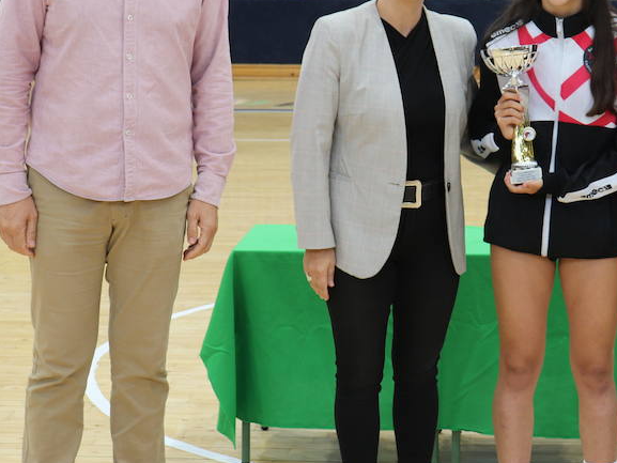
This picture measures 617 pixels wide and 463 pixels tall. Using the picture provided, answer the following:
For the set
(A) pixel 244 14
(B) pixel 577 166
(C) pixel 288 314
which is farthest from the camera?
(A) pixel 244 14

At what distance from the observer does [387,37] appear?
3.36m

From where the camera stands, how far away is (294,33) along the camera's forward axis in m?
13.8

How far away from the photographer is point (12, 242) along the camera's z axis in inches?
128

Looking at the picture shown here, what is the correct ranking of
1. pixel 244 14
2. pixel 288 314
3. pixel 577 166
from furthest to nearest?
pixel 244 14, pixel 288 314, pixel 577 166

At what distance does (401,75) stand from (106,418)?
1796mm

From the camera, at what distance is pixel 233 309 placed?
412 centimetres

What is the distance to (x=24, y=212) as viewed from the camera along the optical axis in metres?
3.23

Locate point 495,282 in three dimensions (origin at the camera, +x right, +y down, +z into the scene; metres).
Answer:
(0.45, 0.12, 3.42)

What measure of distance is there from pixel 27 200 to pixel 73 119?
21 cm

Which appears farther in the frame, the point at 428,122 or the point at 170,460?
the point at 170,460

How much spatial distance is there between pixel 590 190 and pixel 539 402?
0.99 m

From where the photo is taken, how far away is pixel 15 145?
3.23 m

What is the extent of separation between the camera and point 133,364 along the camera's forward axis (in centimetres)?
339

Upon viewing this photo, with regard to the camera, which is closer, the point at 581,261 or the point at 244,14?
the point at 581,261

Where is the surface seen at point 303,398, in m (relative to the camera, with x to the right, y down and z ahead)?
(-0.01, 0.48, 4.15)

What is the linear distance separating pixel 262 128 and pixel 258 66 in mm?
3203

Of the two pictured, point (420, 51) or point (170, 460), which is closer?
point (420, 51)

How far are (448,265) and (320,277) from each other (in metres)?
0.31

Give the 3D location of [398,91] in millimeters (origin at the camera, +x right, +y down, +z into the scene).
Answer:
(209, -326, 3326)

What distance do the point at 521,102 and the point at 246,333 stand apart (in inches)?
50.3

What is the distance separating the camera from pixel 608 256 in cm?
330

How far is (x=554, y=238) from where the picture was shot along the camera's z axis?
3.28 m
